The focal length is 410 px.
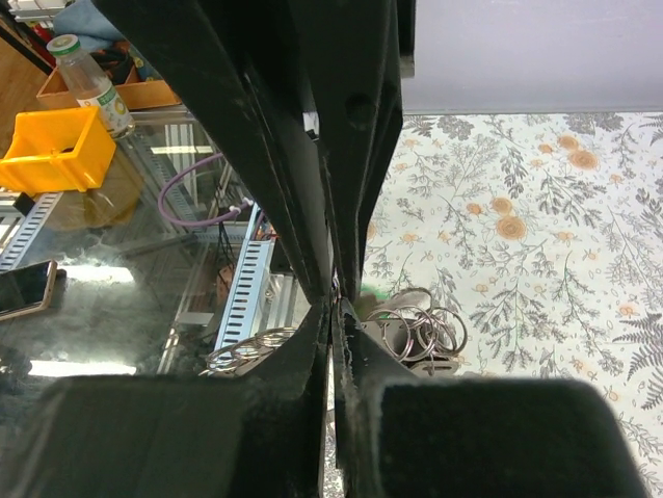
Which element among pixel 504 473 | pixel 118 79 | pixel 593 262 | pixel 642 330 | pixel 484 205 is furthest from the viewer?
pixel 118 79

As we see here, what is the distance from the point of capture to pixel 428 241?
1.790 ft

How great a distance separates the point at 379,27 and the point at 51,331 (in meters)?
0.593

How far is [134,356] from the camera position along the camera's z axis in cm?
49.1

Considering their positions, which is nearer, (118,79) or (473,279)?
(473,279)

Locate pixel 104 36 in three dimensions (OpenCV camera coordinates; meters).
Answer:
(-0.464, -0.433, 0.831)

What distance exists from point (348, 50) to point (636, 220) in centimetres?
59.4

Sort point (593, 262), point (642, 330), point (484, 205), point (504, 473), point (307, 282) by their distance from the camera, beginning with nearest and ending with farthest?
point (504, 473) → point (307, 282) → point (642, 330) → point (593, 262) → point (484, 205)

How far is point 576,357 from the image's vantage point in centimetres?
43.6

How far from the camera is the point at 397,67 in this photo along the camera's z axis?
0.127 meters

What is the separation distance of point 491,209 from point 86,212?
0.616 meters

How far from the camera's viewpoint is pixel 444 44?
0.667 meters

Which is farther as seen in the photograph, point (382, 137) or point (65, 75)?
point (65, 75)

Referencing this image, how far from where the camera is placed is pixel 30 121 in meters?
0.684

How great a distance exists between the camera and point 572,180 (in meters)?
0.583

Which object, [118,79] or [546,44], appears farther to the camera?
[118,79]

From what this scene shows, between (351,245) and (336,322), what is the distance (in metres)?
0.032

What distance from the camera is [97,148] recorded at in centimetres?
66.3

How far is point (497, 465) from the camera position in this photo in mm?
30

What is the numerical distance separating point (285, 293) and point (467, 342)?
22.7 cm

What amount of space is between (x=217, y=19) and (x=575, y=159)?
65.4 cm

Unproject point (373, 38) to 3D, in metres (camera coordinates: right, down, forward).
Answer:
(0.009, -0.046, 0.089)

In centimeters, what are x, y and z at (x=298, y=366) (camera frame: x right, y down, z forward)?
(-0.7, 2.4, 8.3)
